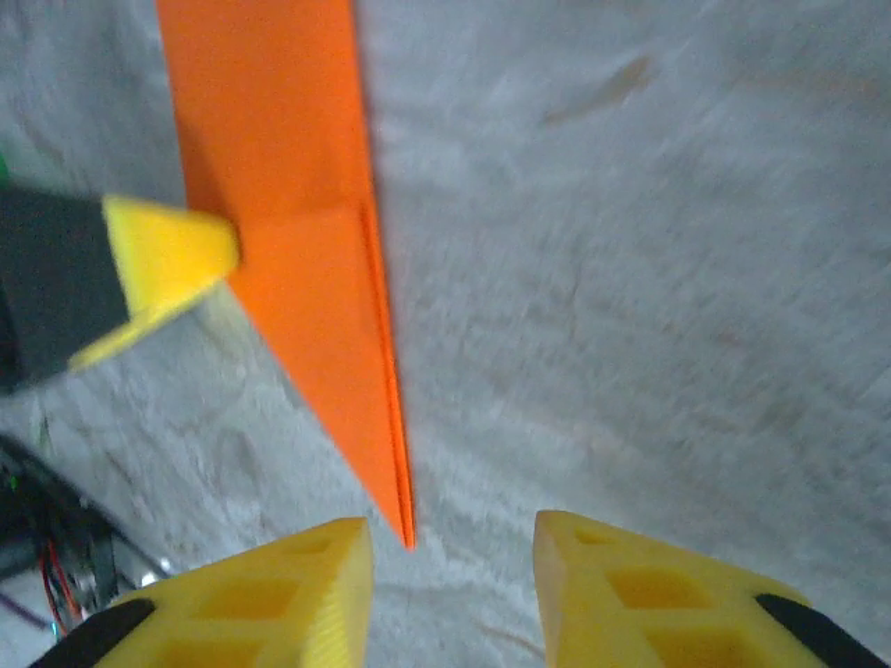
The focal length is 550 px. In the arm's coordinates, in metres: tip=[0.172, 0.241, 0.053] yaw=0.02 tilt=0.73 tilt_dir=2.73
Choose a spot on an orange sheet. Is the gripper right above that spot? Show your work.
Orange sheet: pixel (265, 73)
Where the gripper would land: (559, 467)
Gap right in the image: about -0.092 m
Gap up in the image: about 0.102 m
Image right, in the arm's axes = (cos(yaw), sin(yaw)) = (cos(0.02), sin(0.02)) = (1.000, 0.020)
Image up, in the arm's axes = (-sin(yaw), cos(yaw)) = (-0.020, 1.000)
Move = gap right * image right + gap up * image up = -0.092 * (1.000, 0.020) + 0.102 * (-0.020, 1.000) = (-0.094, 0.100) m
Goal = tip + move = (0.172, 0.241) + (-0.094, 0.100) = (0.078, 0.341) m
Distance to move = sqrt((-0.094)^2 + 0.100^2) = 0.137 m
Lined up (within 0.02 m)? 0.137 >= 0.02, so no
